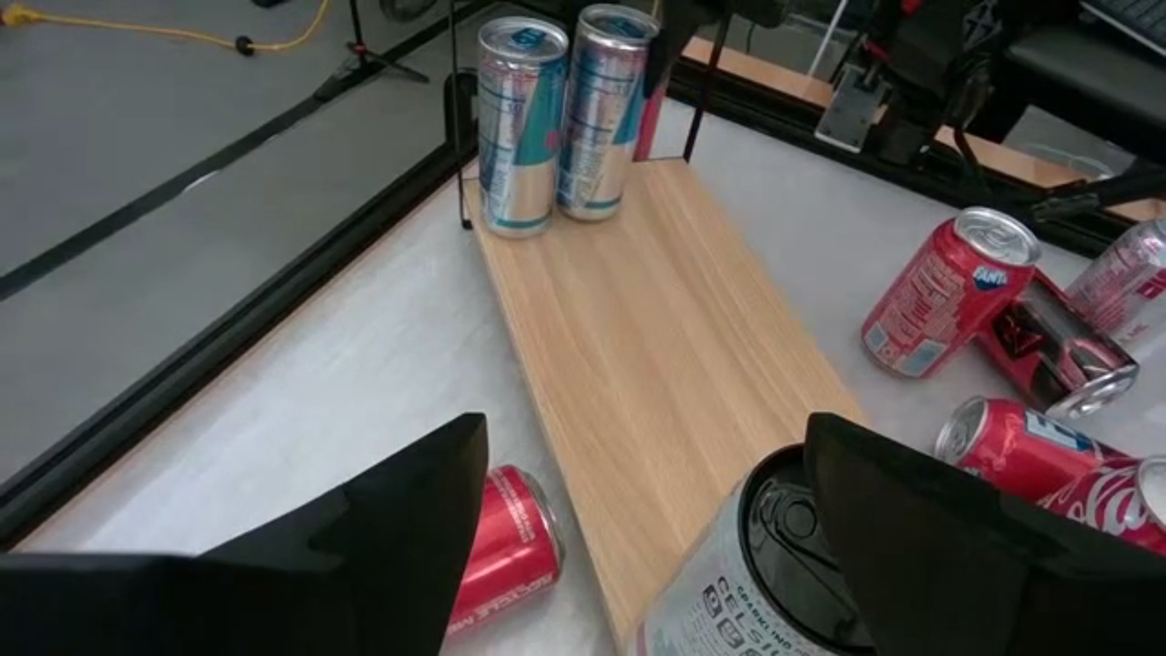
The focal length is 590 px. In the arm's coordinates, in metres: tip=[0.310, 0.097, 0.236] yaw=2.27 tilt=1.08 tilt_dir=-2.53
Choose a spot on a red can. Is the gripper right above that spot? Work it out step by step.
Red can: at (970, 270)
Going straight down, the gripper lands: below the picture
Offset right in the picture: about 0.251 m
Offset up in the picture: about 0.216 m
Picture right, in the arm's axes = (cos(yaw), sin(yaw)) = (cos(2.27), sin(2.27)) = (-0.644, 0.765)
Picture up, in the arm's axes = (-sin(yaw), cos(yaw)) = (-0.765, -0.644)
Move = offset right * picture right + offset up * picture up = 0.251 * (-0.644, 0.765) + 0.216 * (-0.765, -0.644) = (-0.327, 0.053) m
New position = tip + move = (0.310, 0.097) + (-0.327, 0.053) = (-0.017, 0.150) m
Distance to move = sqrt((-0.327)^2 + 0.053^2) = 0.331 m
Lined up (within 0.02 m)? 0.331 >= 0.02, so no
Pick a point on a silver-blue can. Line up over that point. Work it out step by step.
Silver-blue can: at (520, 42)
Going straight down, the gripper lands: below the picture
Offset right in the picture: about -0.041 m
Offset up in the picture: about 0.288 m
Picture right, in the arm's axes = (cos(yaw), sin(yaw)) = (cos(2.27), sin(2.27)) = (-0.644, 0.765)
Picture up, in the arm's axes = (-sin(yaw), cos(yaw)) = (-0.765, -0.644)
Move = offset right * picture right + offset up * picture up = -0.041 * (-0.644, 0.765) + 0.288 * (-0.765, -0.644) = (-0.194, -0.217) m
New position = tip + move = (0.310, 0.097) + (-0.194, -0.217) = (0.116, -0.120) m
Distance to move = sqrt((-0.194)^2 + (-0.217)^2) = 0.291 m
Lined up before moving (within 0.02 m)? 0.291 >= 0.02, so no
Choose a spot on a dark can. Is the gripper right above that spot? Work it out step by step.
Dark can: at (1066, 365)
Going straight down, the gripper lands: below the picture
Offset right in the picture: about 0.355 m
Offset up in the picture: about 0.195 m
Picture right, in the arm's axes = (cos(yaw), sin(yaw)) = (cos(2.27), sin(2.27)) = (-0.644, 0.765)
Picture up, in the arm's axes = (-sin(yaw), cos(yaw)) = (-0.765, -0.644)
Move = offset right * picture right + offset up * picture up = 0.355 * (-0.644, 0.765) + 0.195 * (-0.765, -0.644) = (-0.378, 0.146) m
New position = tip + move = (0.310, 0.097) + (-0.378, 0.146) = (-0.068, 0.243) m
Distance to move = sqrt((-0.378)^2 + 0.146^2) = 0.405 m
Lined up (within 0.02 m)? 0.405 >= 0.02, so no
